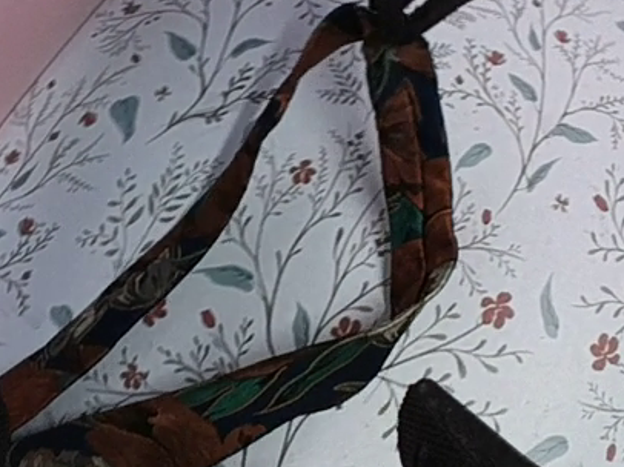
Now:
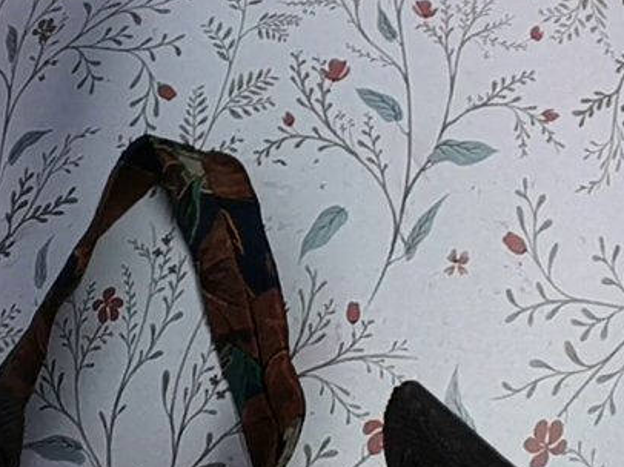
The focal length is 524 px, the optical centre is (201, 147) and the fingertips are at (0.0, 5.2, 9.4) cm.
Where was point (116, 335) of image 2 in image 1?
[305, 194]
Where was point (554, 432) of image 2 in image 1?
[611, 345]
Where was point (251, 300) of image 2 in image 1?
[423, 161]
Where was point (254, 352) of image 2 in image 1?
[420, 204]
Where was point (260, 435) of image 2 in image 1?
[408, 273]
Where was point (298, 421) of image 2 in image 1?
[449, 265]
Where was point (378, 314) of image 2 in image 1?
[503, 222]
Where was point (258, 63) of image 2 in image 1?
[442, 38]
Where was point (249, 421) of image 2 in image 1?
[401, 260]
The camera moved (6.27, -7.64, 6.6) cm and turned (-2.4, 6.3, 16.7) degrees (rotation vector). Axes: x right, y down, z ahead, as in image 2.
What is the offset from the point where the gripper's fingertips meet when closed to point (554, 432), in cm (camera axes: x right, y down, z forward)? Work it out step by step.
Same point in image 1: (611, 345)
Lens distortion: too large to triangulate
Depth ~ 14.4 cm
Right of the camera ~ 13.1 cm
Down from the camera ~ 10.5 cm
From the fingertips = (right, down, depth) - fingertips = (13.1, 10.5, 14.4) - (0.0, 5.2, 9.4) = (13.1, 5.3, 5.0) cm
Is that point where the fingertips would close? no
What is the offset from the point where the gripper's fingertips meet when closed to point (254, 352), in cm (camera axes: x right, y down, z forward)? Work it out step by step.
Same point in image 1: (420, 204)
Lens distortion: significant, but it mostly cancels in the depth
With the camera's turn undone = (420, 204) rotated by (2.4, -6.3, -16.7) degrees = (359, 126)
Shift in y = 126 - 352 = -226 px
Pixels from centre = 126 - 147 = -21 px
Depth = (focal length * move down - pixels from centre * move ahead) / shift = (524 * (-7.64) - (-21) * 6.6) / (-226) = (-4003.36 - (-138.6)) / (-226) = -3864.76 / (-226) = 17.1 cm
Right of the camera ~ 1.8 cm
Down from the camera ~ 7.1 cm
From the fingertips = (right, down, depth) - fingertips = (1.8, 7.1, 17.1) - (0.0, 5.2, 9.4) = (1.8, 1.9, 7.7) cm
Is that point where the fingertips would close? no
